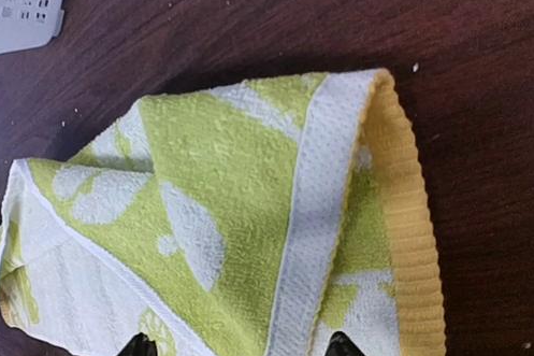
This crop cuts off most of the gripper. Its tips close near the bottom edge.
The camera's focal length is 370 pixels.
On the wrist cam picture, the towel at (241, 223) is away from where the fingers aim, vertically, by 0.023 meters up.
